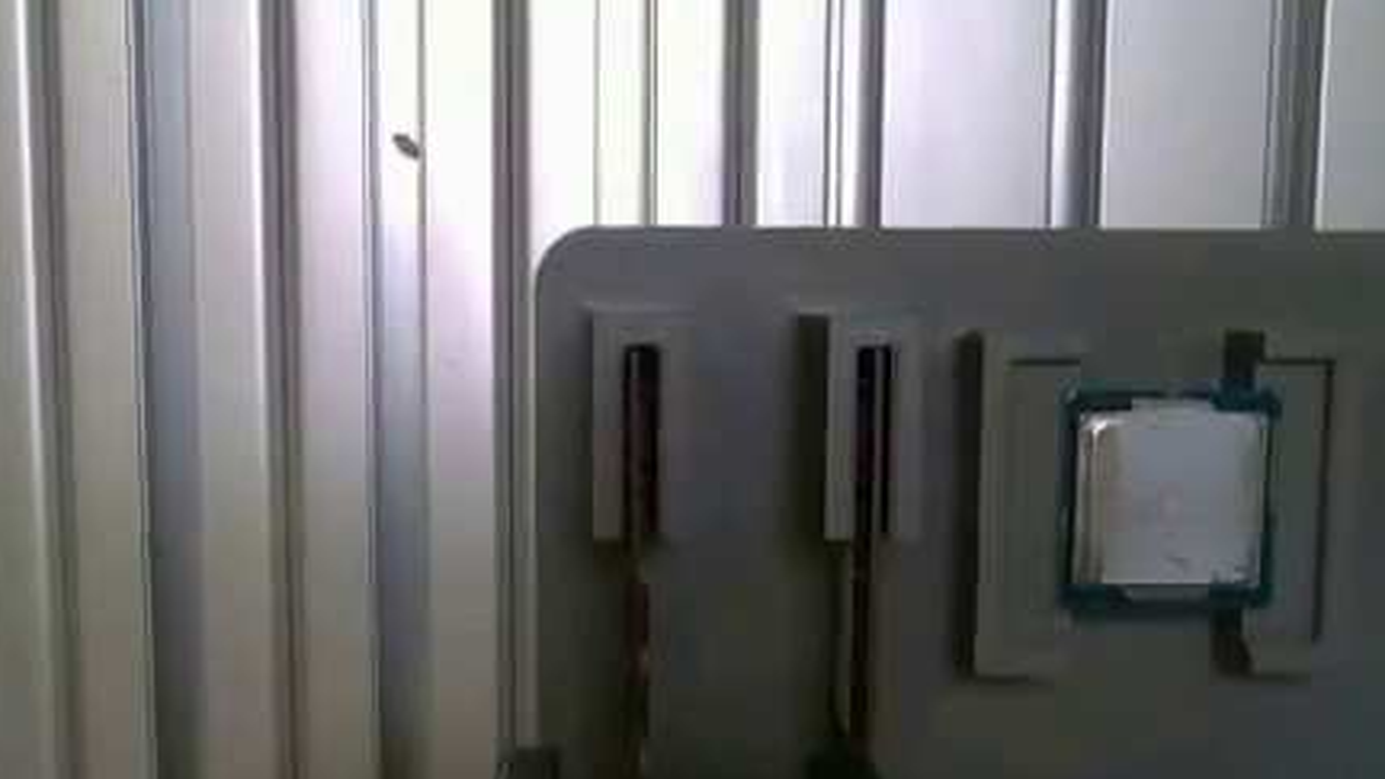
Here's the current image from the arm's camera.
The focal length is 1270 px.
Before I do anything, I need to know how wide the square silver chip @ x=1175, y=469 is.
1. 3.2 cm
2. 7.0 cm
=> 1
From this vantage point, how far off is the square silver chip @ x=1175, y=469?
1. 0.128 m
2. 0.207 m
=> 2
